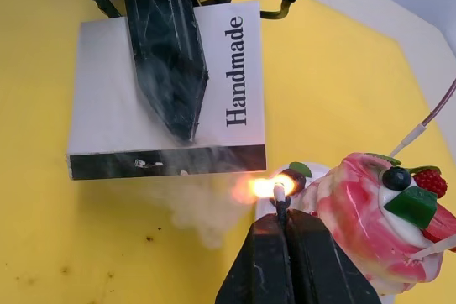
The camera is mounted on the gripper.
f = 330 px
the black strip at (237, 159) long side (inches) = 3.2
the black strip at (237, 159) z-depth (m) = 0.133
